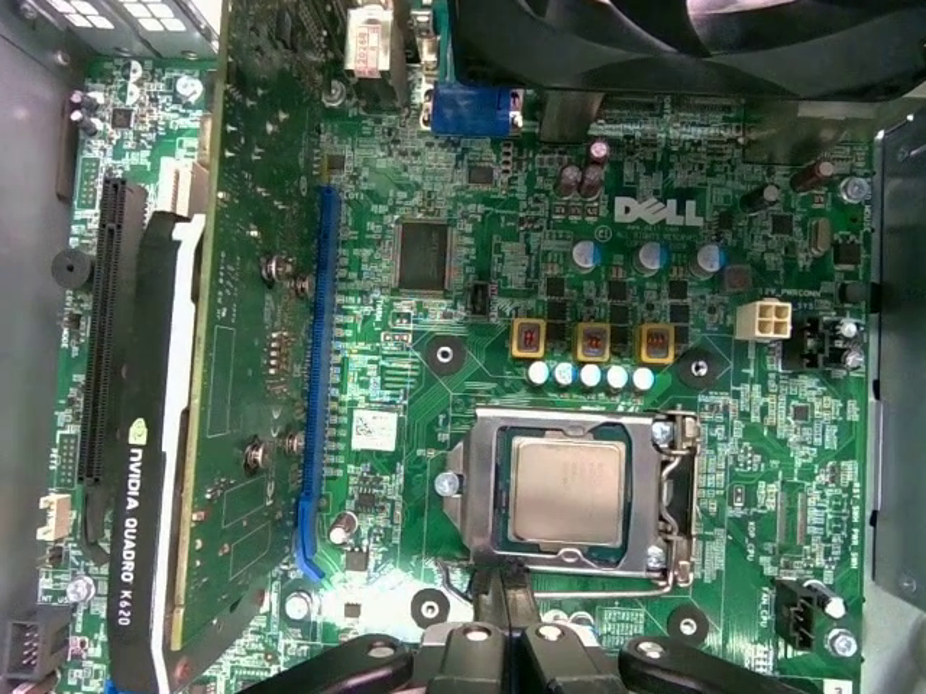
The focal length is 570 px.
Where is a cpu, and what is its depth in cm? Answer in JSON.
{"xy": [567, 490], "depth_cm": 16.2}
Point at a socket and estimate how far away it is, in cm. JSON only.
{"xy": [659, 499], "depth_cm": 16.4}
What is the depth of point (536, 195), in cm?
17.2
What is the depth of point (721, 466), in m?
0.167
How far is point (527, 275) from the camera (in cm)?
17.1
